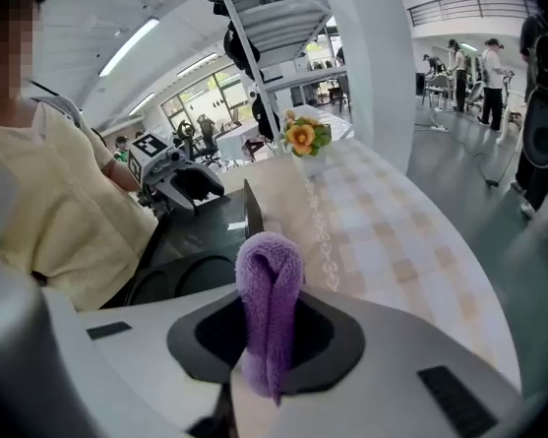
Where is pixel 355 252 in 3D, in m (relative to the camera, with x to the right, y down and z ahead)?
(0.112, 0.047, 0.190)

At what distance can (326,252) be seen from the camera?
0.20 meters

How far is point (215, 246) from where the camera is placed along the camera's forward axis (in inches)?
7.44

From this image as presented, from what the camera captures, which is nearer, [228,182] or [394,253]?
[394,253]

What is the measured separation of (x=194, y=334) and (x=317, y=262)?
178mm

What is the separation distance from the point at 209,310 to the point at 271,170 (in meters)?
0.42

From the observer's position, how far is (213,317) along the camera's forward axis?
6.3 centimetres

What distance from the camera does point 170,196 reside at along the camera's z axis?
0.22 meters

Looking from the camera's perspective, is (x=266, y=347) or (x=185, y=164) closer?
(x=266, y=347)

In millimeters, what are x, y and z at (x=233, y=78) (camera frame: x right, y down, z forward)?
(-1176, -4135, 3247)

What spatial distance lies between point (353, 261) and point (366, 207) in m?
0.11

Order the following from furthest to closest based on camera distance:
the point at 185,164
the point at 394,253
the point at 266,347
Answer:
the point at 185,164
the point at 394,253
the point at 266,347

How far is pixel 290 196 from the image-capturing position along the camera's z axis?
318 mm

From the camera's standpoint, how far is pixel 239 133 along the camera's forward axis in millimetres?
1728

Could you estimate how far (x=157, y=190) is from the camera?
0.727 feet

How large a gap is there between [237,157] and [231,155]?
4.15 inches

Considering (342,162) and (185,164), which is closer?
(185,164)

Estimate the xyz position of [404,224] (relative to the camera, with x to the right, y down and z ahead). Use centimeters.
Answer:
(20.0, 1.2, 18.7)

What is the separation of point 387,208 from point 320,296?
223mm

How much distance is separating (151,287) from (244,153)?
1.99 meters

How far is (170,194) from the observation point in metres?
0.22

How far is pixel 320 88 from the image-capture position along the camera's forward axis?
3377mm

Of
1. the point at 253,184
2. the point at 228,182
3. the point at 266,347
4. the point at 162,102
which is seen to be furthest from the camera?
the point at 162,102
